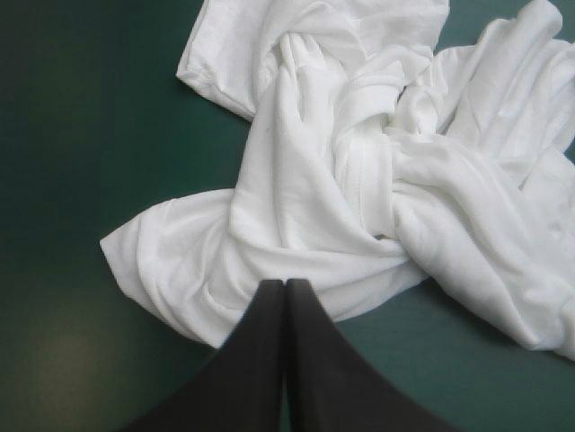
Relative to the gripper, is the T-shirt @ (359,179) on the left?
Nope.
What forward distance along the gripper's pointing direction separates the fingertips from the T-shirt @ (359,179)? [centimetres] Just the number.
12.4
